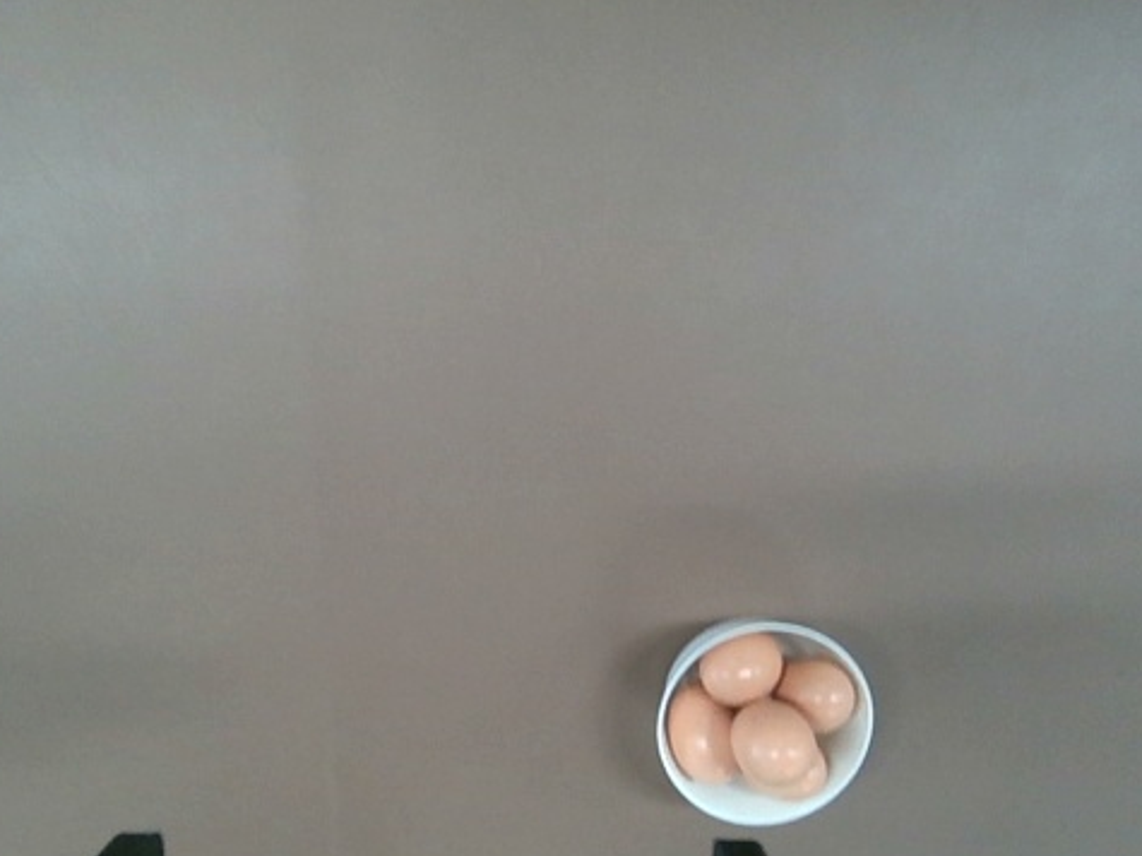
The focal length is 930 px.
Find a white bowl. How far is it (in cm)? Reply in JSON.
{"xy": [734, 804], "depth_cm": 52.1}
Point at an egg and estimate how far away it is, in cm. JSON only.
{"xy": [739, 672], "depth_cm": 49.7}
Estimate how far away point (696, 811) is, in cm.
56.8
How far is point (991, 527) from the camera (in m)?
0.53
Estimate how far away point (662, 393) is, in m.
0.51
